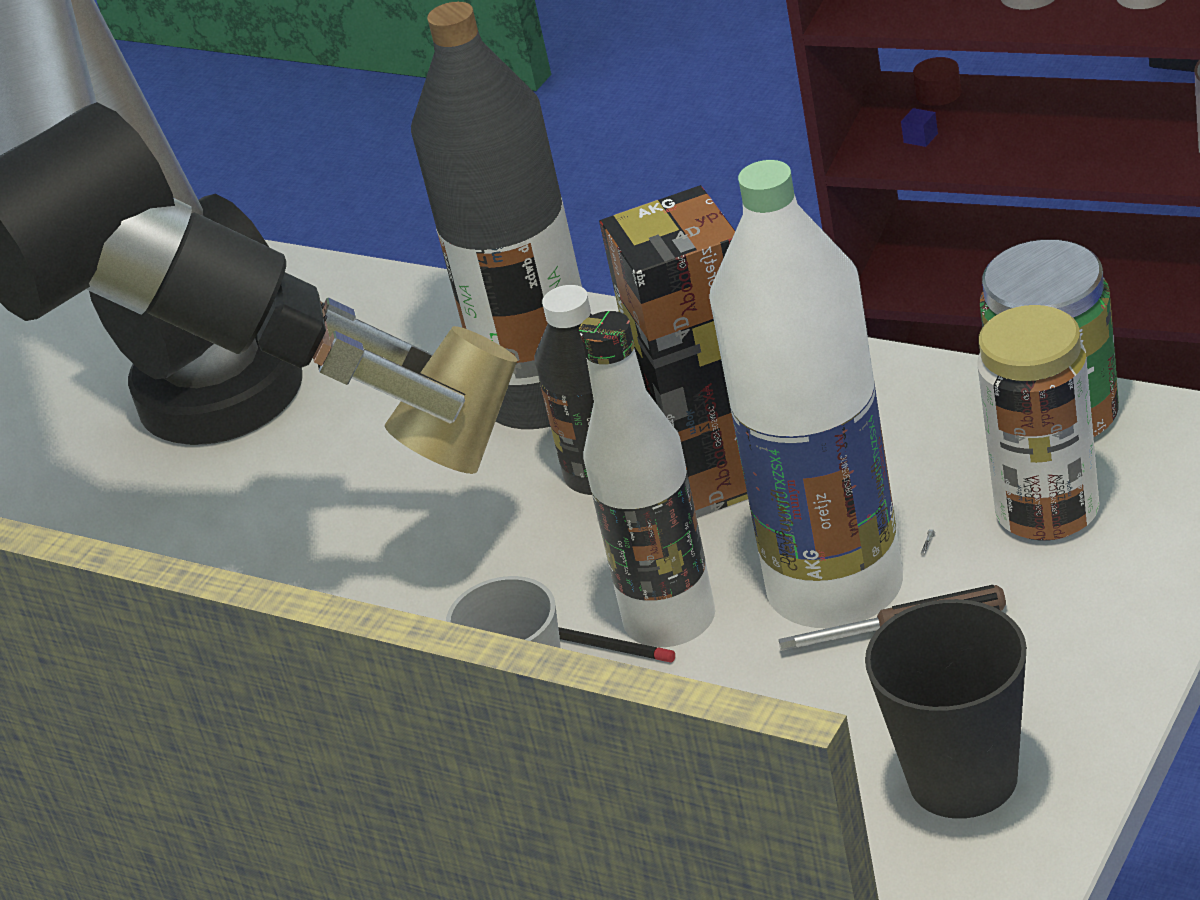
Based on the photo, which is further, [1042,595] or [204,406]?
[204,406]

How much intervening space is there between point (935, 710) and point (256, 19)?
9.243 feet

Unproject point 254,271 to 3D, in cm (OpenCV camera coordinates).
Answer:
(-21.1, -10.9, 166.6)

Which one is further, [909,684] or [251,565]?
[251,565]

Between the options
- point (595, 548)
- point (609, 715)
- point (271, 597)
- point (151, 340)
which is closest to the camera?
point (609, 715)

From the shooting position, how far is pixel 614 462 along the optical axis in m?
1.636

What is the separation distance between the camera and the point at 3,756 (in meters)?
1.442

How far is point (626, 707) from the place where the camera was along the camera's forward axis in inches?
45.47

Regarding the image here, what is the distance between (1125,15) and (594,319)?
131.7cm

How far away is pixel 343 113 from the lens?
3.981 metres

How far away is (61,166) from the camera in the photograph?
1626 mm

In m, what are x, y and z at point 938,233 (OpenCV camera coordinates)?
(0.389, -0.249, 3.139)

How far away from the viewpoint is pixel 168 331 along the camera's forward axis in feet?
6.267

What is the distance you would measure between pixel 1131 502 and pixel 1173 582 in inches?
3.22

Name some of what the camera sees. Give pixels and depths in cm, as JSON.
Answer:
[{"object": "box", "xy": [680, 330], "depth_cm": 172.5}, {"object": "jar", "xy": [1038, 422], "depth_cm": 166.8}]

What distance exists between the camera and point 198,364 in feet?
6.444

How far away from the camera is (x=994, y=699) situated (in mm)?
1495

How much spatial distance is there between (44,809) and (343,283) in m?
0.737
